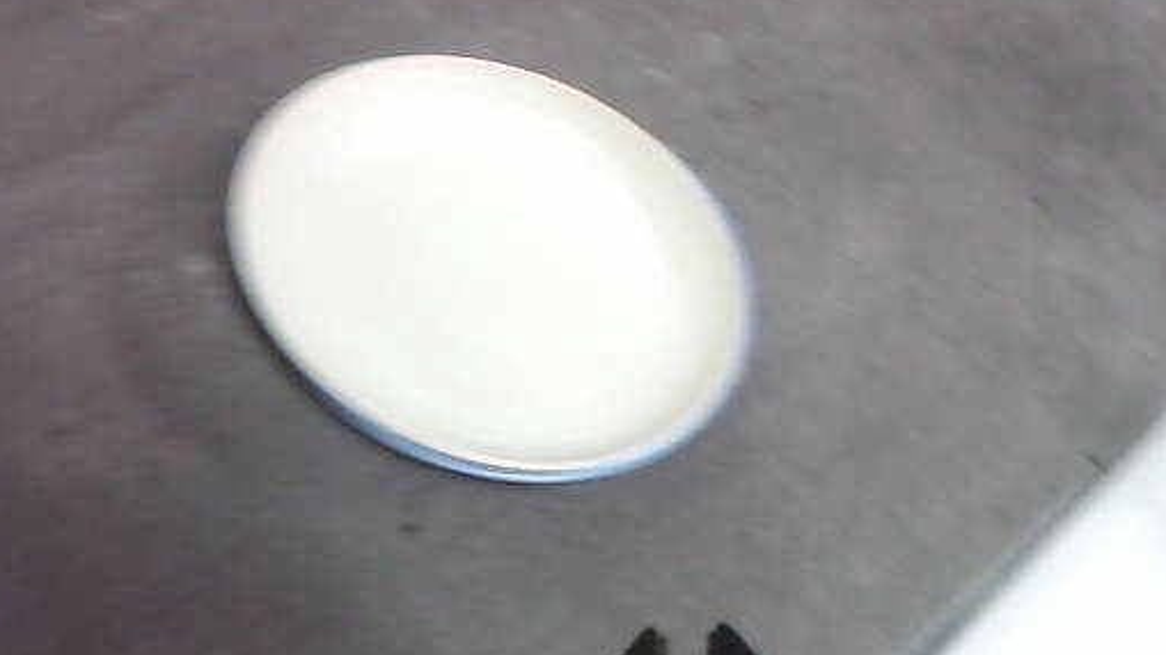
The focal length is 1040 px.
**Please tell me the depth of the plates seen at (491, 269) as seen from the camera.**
roughly 17.5 inches

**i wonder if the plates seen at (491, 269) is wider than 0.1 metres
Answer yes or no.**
yes

